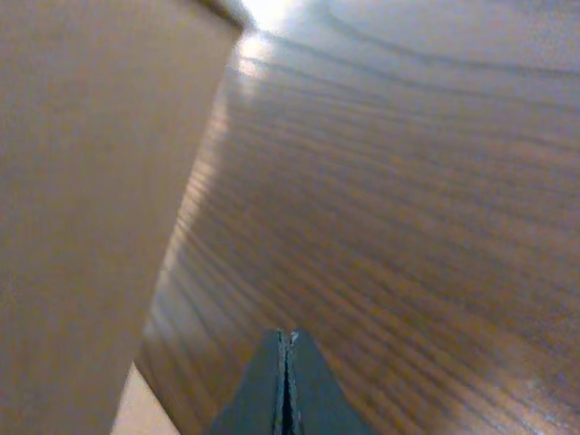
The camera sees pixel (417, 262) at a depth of 13.9 centimeters.
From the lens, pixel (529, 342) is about 11.2 centimeters away.
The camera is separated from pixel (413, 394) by 12.8 centimeters.
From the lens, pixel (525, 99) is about 13.1 centimeters away.
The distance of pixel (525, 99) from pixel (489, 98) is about 1.2 centimeters.
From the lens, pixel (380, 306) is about 14.4 centimeters away.
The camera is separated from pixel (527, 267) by 11.7 centimeters.
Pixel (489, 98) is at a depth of 13.9 centimeters.
